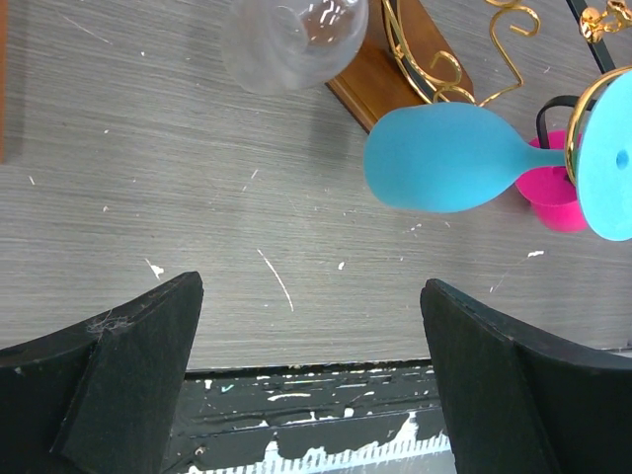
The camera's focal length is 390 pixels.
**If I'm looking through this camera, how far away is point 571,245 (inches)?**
22.6 in

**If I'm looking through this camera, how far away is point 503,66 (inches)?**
18.6 in

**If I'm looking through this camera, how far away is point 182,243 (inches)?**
14.2 in

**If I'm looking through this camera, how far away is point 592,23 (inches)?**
9.3 in

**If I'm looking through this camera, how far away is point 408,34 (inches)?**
15.7 in

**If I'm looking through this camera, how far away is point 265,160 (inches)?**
14.9 in

